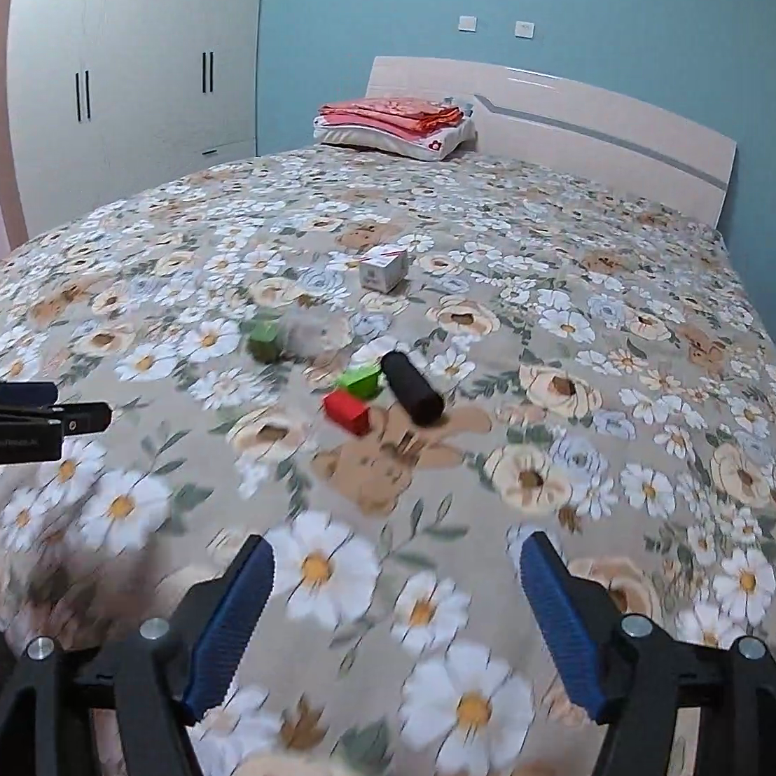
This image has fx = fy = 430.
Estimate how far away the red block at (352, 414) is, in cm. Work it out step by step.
Actual size ≈ 4.7 cm
Opposite edges: (326, 397), (370, 426)
Size in pixels = √((370 − 326)² + (426 − 397)²) = 53 px
Distance = focal length × actual size ÷ size in pixels = 430 × 4.7 ÷ 53 = 38.1 cm
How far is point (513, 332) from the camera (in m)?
0.514
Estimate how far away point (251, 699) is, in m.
0.192
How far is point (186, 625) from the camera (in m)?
0.077
